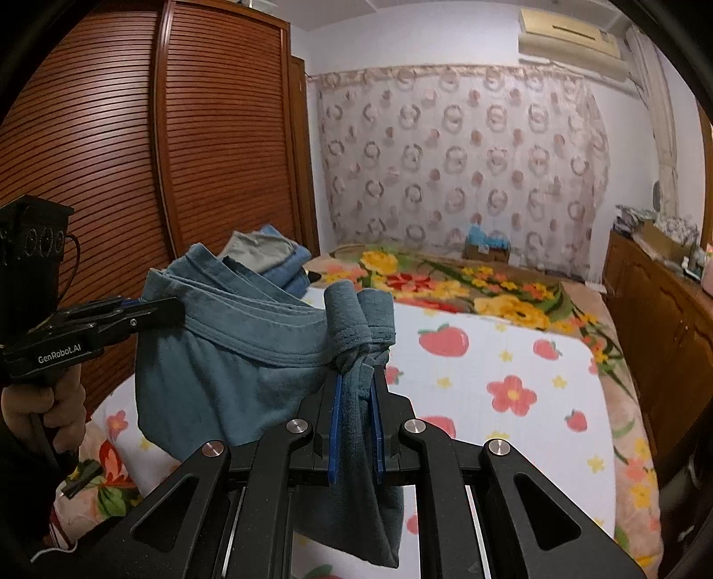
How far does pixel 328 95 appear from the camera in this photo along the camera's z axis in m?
1.839

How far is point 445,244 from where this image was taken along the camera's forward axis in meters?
2.077

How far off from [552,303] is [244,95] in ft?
5.318

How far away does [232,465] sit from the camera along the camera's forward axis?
6.6 centimetres

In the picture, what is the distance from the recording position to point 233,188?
987 millimetres

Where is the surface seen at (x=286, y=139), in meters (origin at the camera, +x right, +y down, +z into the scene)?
(-0.322, -0.829, 1.179)

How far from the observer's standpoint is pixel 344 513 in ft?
0.319

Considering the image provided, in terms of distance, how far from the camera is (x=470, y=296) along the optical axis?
1.118 metres

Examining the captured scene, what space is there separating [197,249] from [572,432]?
1.494 ft

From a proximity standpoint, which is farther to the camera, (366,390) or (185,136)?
(185,136)

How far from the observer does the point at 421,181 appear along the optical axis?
1.924m

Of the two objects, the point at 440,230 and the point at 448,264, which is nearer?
the point at 448,264

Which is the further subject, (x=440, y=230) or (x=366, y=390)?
(x=440, y=230)

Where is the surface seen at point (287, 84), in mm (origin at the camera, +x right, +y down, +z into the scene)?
(-324, -1111, 1042)

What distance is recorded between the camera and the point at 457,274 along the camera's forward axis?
127.9 cm

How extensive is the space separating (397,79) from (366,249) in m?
1.411

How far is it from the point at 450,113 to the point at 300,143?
112.9 cm

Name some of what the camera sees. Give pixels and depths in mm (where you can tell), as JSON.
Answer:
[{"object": "pants", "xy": [223, 364], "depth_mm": 175}, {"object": "slatted wardrobe", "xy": [112, 156]}]
